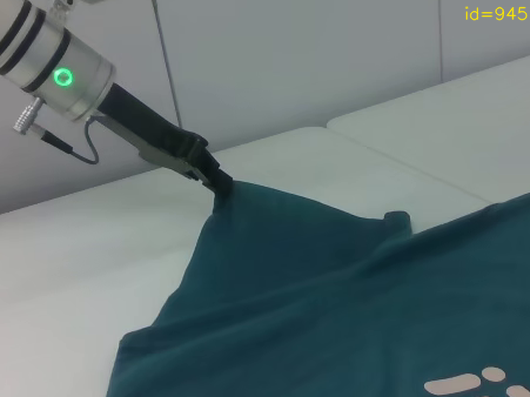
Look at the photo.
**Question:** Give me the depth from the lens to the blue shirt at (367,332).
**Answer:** 494 mm

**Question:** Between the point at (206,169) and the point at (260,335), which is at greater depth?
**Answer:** the point at (206,169)

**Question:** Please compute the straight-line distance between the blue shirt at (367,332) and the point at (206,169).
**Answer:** 240 mm

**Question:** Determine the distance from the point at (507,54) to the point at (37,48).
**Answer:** 729 mm

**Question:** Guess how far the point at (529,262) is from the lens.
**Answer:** 549 mm

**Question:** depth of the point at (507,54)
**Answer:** 1028 mm

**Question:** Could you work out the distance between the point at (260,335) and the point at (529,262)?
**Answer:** 219 mm

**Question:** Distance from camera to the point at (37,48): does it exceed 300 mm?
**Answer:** yes

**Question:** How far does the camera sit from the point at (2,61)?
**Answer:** 512 mm

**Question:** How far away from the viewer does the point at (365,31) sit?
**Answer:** 920 mm

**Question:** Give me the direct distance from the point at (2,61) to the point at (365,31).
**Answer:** 529 mm

